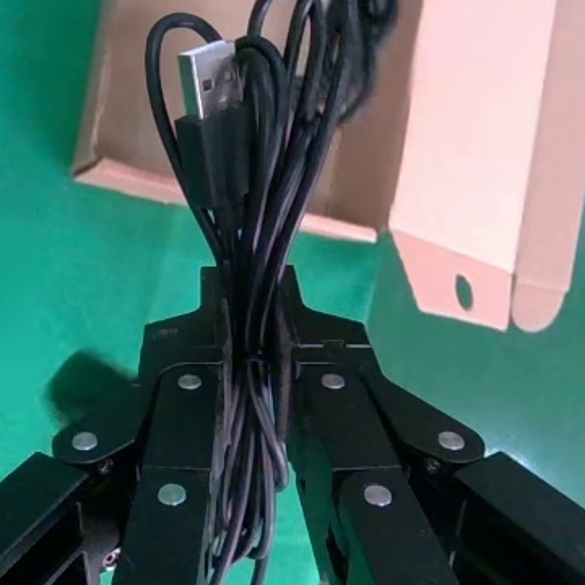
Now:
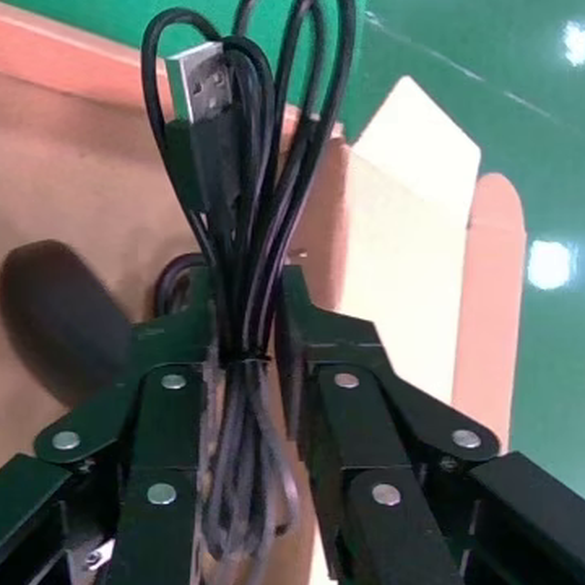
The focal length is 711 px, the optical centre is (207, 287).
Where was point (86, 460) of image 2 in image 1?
on the gripper
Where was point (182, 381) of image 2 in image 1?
on the gripper
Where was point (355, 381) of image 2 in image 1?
on the gripper
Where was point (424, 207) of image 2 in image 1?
out of view
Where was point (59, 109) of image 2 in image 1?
out of view
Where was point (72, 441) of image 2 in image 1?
on the gripper
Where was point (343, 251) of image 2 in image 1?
out of view
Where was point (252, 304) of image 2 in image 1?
on the gripper
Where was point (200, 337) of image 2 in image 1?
on the gripper
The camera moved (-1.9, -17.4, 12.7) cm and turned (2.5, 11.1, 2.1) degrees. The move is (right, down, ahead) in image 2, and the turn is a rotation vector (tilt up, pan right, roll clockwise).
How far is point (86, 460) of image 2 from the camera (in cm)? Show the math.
In image 1: it moves with the camera, so can't triangulate
Estimated depth: about 9.9 cm
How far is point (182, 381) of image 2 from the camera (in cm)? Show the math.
In image 1: it moves with the camera, so can't triangulate
Estimated depth: about 11.4 cm
